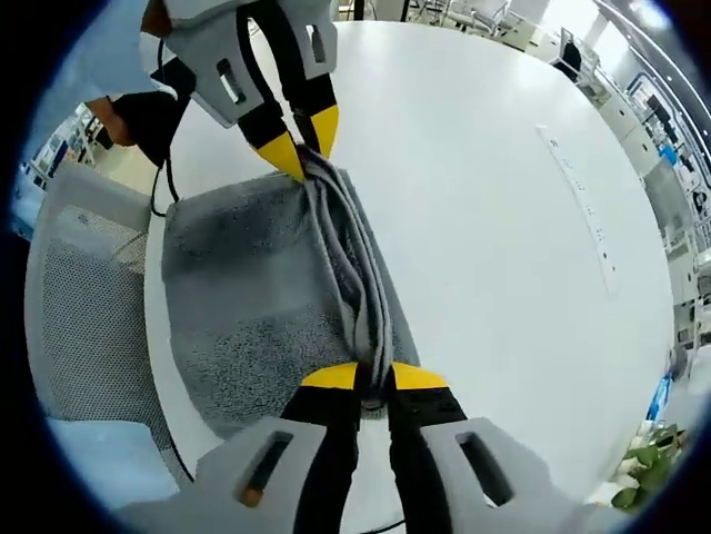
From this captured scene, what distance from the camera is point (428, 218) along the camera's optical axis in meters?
0.196

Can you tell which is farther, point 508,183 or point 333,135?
point 508,183

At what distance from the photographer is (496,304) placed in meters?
0.178

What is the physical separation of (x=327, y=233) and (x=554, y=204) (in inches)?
10.92

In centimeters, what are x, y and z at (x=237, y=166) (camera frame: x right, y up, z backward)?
(-13.3, 9.8, -20.7)

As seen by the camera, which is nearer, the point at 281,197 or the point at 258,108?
the point at 258,108

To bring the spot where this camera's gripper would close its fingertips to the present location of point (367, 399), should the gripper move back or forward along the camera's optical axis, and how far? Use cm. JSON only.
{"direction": "back", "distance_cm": 2.7}

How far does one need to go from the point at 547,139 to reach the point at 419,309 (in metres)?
0.354

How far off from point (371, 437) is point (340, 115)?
1.037 ft

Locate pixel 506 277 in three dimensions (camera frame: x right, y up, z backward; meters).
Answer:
(0.128, -0.016, -0.185)

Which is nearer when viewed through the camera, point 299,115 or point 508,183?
point 299,115

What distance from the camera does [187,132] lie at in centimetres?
22.8

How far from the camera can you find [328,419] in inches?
2.52

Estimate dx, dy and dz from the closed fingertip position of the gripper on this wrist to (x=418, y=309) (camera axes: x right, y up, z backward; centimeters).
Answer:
(3.0, 1.7, -4.6)

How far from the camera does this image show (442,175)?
0.693 feet

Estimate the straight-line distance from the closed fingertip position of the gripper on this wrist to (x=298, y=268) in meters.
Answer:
0.079

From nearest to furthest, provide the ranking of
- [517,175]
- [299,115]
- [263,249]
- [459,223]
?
[299,115] → [263,249] → [459,223] → [517,175]

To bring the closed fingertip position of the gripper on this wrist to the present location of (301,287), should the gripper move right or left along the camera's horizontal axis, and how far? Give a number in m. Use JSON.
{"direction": "left", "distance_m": 0.053}

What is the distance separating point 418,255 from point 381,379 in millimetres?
109

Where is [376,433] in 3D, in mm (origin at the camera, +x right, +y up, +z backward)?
(9, -134, -146)

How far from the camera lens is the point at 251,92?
0.087 meters

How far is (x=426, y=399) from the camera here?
0.074 m

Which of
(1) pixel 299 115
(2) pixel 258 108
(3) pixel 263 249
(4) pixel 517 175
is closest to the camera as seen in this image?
(2) pixel 258 108

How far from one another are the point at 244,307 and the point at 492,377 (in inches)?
8.06

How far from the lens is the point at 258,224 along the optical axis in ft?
0.519

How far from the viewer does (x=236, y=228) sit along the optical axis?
0.514 ft

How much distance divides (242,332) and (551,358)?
0.914 ft
